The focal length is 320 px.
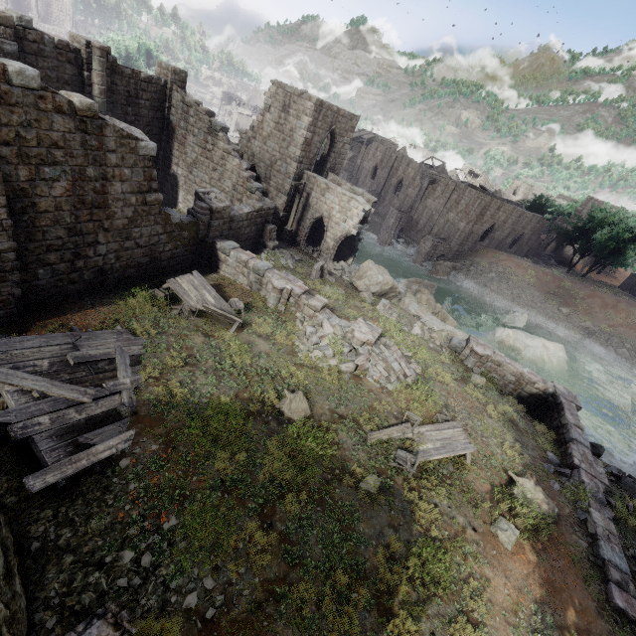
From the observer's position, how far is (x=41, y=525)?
20.9 ft

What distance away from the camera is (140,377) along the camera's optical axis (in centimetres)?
1002

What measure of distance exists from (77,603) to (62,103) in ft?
38.8

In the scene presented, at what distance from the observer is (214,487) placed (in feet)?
25.9

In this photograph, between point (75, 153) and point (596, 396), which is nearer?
point (75, 153)

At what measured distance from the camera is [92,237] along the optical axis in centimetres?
1161

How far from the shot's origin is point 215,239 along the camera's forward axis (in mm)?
16703

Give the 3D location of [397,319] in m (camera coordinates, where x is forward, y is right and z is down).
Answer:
(19.06, 4.80, 0.09)

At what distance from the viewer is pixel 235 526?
728 centimetres

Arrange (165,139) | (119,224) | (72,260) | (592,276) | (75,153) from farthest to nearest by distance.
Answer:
(592,276)
(165,139)
(119,224)
(72,260)
(75,153)

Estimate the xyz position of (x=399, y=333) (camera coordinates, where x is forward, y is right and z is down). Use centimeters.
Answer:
(1709, 441, 83)

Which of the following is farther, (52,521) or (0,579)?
(52,521)

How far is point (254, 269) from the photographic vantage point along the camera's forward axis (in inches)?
632

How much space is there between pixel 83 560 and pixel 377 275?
61.1ft

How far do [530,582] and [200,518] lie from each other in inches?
335

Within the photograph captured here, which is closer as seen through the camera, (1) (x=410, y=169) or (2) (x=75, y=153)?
(2) (x=75, y=153)

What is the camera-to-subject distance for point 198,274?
14445 millimetres

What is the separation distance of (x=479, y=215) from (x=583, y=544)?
4031 cm

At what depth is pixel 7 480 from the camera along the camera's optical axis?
6816mm

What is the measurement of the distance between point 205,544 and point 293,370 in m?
6.29

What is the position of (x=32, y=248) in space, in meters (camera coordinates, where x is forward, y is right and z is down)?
(10.14, -9.11, -2.20)

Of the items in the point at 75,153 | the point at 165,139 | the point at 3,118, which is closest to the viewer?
the point at 3,118

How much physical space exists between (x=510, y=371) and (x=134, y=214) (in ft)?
63.6
